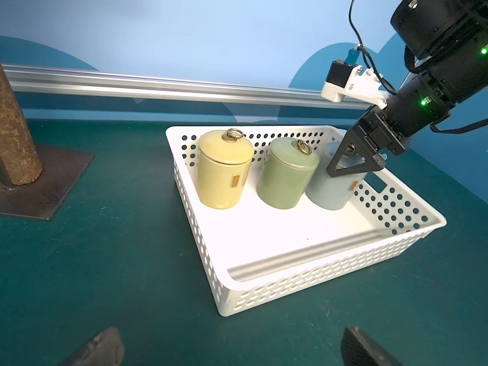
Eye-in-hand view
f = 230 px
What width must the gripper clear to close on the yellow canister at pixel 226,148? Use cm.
7.2 cm.
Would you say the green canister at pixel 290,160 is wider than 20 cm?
No.
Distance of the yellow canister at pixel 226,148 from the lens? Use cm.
30.3 cm.
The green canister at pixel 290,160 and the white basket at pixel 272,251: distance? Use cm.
12.1 cm.
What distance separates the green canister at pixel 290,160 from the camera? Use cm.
32.4 cm.
